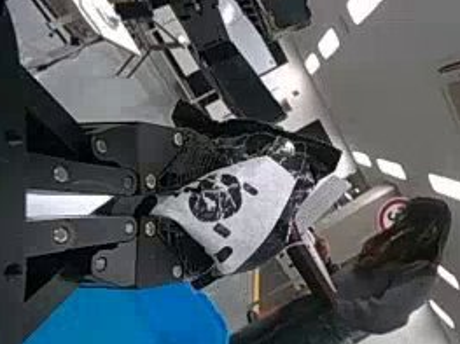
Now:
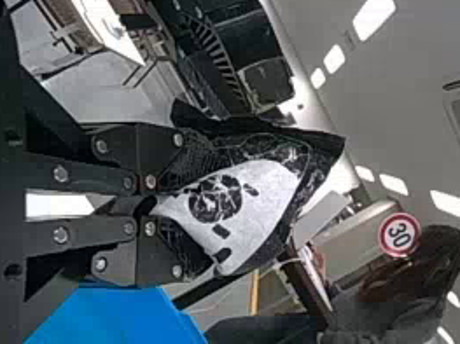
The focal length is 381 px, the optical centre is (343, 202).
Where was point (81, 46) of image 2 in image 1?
[76, 37]
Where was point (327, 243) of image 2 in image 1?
[328, 229]
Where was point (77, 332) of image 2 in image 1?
[105, 311]
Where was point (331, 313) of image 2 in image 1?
[335, 294]
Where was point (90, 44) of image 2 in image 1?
[84, 35]
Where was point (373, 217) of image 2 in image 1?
[371, 202]
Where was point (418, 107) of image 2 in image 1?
[415, 90]
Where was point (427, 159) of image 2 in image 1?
[424, 143]
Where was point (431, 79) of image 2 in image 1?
[426, 62]
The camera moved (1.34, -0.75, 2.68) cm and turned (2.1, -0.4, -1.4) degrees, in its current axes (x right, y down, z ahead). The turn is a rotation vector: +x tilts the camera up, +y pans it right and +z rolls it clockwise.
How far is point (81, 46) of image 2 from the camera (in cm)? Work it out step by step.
Same point in image 1: (76, 37)
Lens distortion: small
With the camera's turn undone = (76, 37) rotated by (-2.1, 0.4, 1.4) degrees = (88, 48)
Parallax in x = 88 - 81 = 7 px, too small to triangulate
Depth by eye ≈ 168.0 cm
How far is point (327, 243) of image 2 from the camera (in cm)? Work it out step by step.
Same point in image 1: (328, 229)
Lens distortion: small
With the camera's turn undone = (328, 229) rotated by (-2.1, 0.4, 1.4) degrees = (330, 243)
Parallax in x = 330 - 327 = 3 px, too small to triangulate
Depth by eye ≈ 712.9 cm
